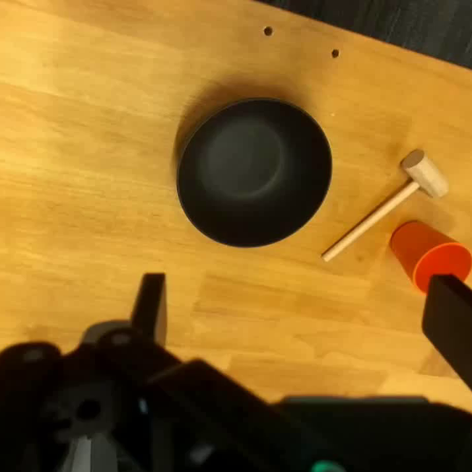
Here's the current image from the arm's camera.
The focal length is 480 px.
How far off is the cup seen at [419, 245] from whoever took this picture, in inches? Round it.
24
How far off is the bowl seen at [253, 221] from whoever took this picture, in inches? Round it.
24
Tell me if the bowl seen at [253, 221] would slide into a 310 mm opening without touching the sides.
Yes.
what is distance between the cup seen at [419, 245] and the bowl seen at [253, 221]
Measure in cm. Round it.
22
